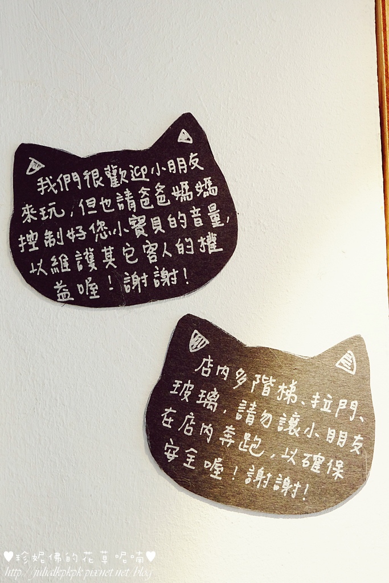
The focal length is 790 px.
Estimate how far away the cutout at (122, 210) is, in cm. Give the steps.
Edge pixels: (11, 215), (237, 215)
Physical size ≈ 21.9 cm
Size in pixels = 237 - 11 = 226 px
Depth = focal length · physical size / size in pixels = 790 · 21.9 / 226 = 76.6 cm
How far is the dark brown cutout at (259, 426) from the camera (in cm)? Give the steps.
Edge pixels: (145, 414), (374, 414)
Physical size ≈ 21.6 cm
Size in pixels = 374 - 145 = 229 px
Depth = focal length · physical size / size in pixels = 790 · 21.6 / 229 = 74.5 cm
